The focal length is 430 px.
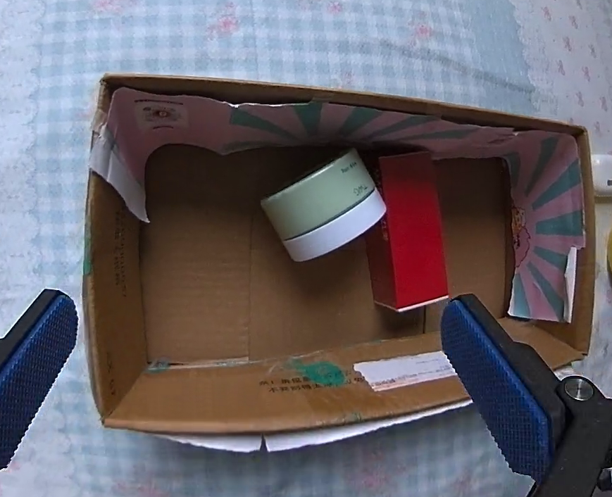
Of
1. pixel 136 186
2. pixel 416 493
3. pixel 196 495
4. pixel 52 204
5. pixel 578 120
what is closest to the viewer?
pixel 136 186

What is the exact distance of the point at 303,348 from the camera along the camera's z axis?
0.311 m

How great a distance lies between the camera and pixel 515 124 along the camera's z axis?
245 millimetres

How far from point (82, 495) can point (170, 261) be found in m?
0.209

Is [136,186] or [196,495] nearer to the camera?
[136,186]

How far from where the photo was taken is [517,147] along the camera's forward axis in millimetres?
305

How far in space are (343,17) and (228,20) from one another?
0.301 ft

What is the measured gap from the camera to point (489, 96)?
345 millimetres

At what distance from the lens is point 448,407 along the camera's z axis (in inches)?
9.24

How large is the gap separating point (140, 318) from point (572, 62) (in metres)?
0.472

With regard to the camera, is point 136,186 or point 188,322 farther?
point 188,322

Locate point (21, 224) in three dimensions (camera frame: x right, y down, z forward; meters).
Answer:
(-0.197, -0.010, 0.257)

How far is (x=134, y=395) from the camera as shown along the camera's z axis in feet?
0.718

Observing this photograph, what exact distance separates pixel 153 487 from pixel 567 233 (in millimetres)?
360

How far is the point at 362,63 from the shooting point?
313mm

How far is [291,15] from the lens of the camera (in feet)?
0.974

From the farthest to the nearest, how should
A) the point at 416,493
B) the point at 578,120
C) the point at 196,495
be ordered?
1. the point at 578,120
2. the point at 416,493
3. the point at 196,495

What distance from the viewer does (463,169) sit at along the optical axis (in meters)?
0.335

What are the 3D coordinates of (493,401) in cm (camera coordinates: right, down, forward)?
(4.4, 3.7, 9.1)

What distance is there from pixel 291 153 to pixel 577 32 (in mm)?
370

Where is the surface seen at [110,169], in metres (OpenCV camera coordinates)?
(-0.094, -0.036, 0.192)

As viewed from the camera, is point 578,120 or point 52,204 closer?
point 52,204

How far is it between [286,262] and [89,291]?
149mm
